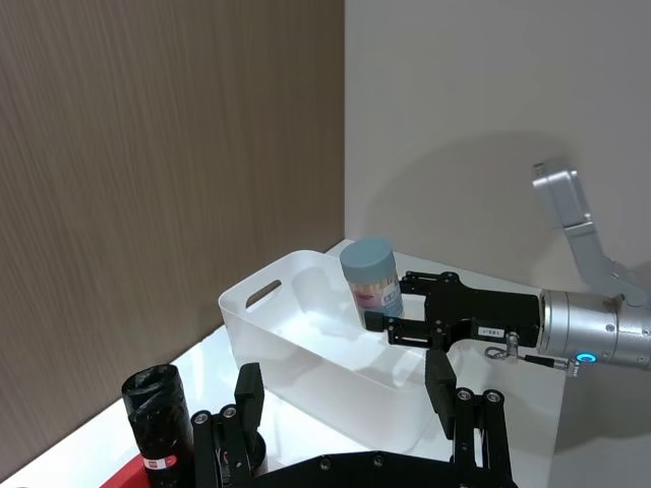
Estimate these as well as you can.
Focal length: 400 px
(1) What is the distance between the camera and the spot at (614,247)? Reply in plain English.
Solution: Measured from the camera, the spot at (614,247) is 0.633 m away.
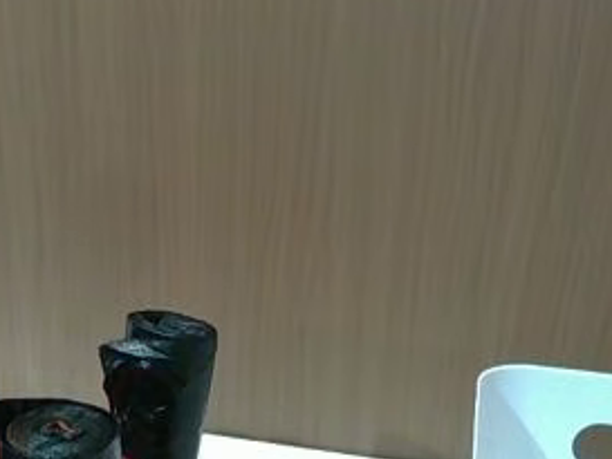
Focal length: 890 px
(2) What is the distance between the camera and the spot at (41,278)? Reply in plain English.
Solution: Measured from the camera, the spot at (41,278) is 0.633 m away.
